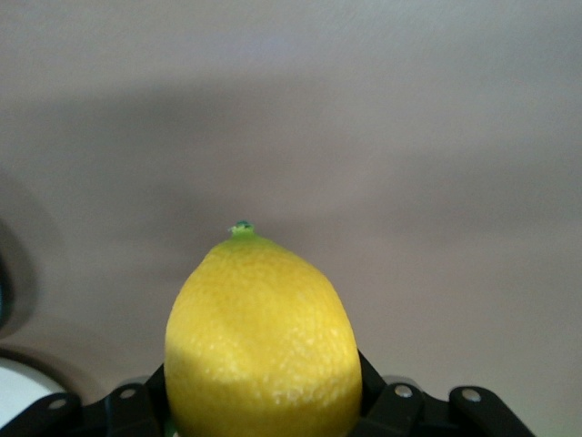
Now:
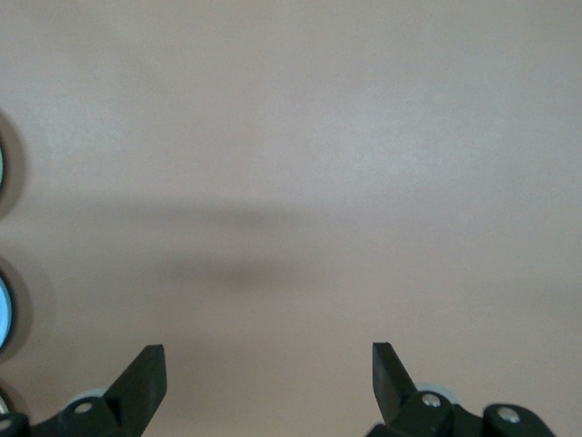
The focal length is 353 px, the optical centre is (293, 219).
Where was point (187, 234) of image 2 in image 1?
[263, 51]
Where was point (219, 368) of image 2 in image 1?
[356, 289]
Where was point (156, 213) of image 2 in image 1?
[184, 14]
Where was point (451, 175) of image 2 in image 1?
out of view
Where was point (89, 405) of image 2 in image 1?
on the gripper
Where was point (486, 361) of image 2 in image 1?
out of view
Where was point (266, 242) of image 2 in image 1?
[442, 34]
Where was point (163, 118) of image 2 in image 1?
out of view
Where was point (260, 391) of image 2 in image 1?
[426, 310]
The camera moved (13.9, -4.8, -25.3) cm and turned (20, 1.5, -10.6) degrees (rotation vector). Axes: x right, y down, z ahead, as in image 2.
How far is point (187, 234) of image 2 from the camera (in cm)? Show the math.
Same point in image 1: (263, 51)
Lens distortion: small
Corrected for the turn = (263, 51) rotated by (-20, -1.5, 10.6) degrees = (275, 181)
Shift in x = 275 − 187 = 88 px
Pixels from centre = 275 − 293 = -18 px
Depth = (focal length × move right − pixels from centre × move ahead) ÷ shift = (353 × 13.9 − (-18) × (-25.3)) ÷ 88 = (4906.7 − 455.4) ÷ 88 = 4451.3 ÷ 88 = 50.6 cm
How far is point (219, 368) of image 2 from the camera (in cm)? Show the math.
Same point in image 1: (356, 289)
Lens distortion: small
Corrected for the turn = (356, 289) rotated by (-20, -1.5, 10.6) degrees = (327, 444)
Shift in x = 327 − 219 = 108 px
Pixels from centre = 327 − 293 = 34 px
Depth = (focal length × move right − pixels from centre × move ahead) ÷ shift = (353 × 13.9 − 34 × (-25.3)) ÷ 108 = (4906.7 − (-860.2)) ÷ 108 = 5766.9 ÷ 108 = 53.4 cm
